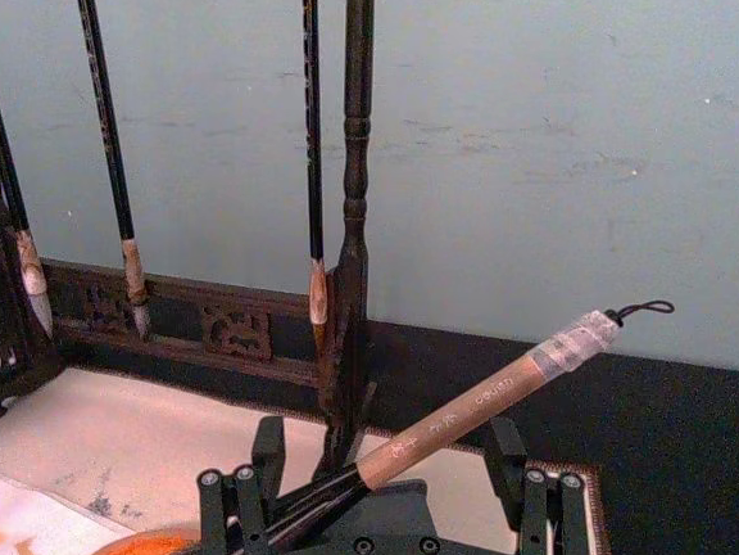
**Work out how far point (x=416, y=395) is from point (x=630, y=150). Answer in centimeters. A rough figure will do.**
That's roughly 24 centimetres.

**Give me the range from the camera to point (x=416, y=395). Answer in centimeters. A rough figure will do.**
Its depth is about 39 centimetres.

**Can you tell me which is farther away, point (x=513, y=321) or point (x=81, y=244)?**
Point (x=81, y=244) is the more distant one.

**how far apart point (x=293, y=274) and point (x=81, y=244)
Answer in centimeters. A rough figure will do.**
Roughly 26 centimetres in a straight line.

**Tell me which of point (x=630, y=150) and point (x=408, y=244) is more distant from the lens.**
Point (x=408, y=244).

